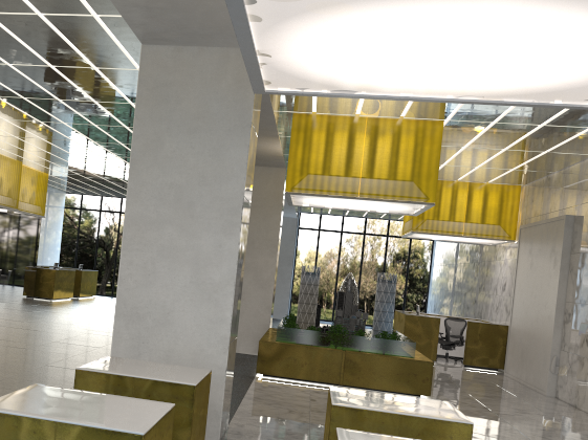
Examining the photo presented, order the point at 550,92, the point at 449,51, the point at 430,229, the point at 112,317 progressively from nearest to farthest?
the point at 449,51 < the point at 550,92 < the point at 430,229 < the point at 112,317

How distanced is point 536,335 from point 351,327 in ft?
20.8

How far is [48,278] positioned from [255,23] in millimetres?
36032

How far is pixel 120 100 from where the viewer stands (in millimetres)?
19973

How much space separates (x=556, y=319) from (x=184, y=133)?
15.0 m

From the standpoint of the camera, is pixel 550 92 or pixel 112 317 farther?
pixel 112 317

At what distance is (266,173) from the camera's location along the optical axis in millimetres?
26236

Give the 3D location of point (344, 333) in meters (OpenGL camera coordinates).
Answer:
(1.06, -2.57, -21.07)

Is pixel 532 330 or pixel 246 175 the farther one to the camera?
pixel 532 330

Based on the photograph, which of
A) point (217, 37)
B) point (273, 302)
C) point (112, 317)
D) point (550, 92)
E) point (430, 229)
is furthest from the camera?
point (112, 317)

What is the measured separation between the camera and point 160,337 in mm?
12256

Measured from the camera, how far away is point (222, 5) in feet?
34.6

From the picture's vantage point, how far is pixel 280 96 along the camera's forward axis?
61.1 feet

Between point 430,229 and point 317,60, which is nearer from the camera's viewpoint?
point 317,60

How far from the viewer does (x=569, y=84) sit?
8.22 m

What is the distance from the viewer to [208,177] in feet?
40.6

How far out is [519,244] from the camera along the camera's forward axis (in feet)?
97.8

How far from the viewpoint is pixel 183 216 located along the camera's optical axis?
486 inches

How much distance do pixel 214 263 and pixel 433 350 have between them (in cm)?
1936

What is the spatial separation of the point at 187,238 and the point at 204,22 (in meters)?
2.91

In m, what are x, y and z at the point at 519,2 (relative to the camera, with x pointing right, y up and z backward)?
(1.30, 1.30, -6.03)

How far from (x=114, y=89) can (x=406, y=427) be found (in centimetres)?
1177

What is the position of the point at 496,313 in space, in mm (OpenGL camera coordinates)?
(6546, -3218, -32984)
